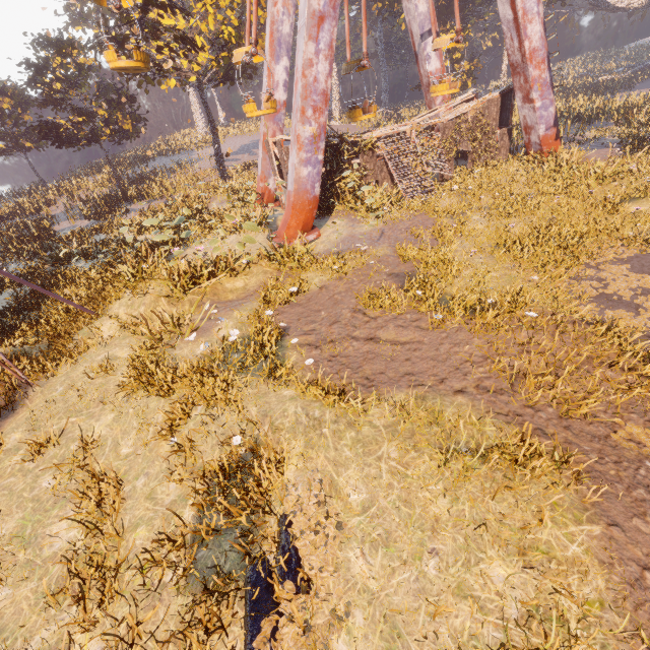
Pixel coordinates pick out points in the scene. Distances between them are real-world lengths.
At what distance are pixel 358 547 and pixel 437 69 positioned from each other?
26943 mm

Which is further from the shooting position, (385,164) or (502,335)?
(385,164)

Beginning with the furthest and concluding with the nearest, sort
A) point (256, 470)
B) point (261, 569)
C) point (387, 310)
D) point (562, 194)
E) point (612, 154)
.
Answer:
point (612, 154), point (562, 194), point (387, 310), point (256, 470), point (261, 569)

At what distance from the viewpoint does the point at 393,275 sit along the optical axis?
10.4 m

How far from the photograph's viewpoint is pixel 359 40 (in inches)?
2712

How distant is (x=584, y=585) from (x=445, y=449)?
1.92 m

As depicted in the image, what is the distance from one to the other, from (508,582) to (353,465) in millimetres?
2149

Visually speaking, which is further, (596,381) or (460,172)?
(460,172)

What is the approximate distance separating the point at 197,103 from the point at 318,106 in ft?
182

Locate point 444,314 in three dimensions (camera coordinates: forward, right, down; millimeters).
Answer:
(7793, 2861, -256)

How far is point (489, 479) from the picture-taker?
4379mm

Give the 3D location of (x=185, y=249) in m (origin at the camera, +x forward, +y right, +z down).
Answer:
(16.95, -7.28, -3.95)

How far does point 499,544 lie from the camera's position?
3816 millimetres

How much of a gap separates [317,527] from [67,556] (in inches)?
161

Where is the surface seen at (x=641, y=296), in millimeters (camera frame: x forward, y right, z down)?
(8258, 8038, -735)

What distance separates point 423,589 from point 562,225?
12.3m

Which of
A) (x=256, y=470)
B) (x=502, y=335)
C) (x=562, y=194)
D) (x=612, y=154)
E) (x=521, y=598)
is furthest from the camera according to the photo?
(x=612, y=154)

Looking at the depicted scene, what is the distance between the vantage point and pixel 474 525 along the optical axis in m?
3.99

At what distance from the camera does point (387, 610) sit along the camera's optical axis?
364 centimetres

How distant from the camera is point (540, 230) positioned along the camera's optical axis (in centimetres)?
1148

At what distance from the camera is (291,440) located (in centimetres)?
550

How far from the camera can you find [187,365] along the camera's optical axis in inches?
299

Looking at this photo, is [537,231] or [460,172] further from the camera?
[460,172]
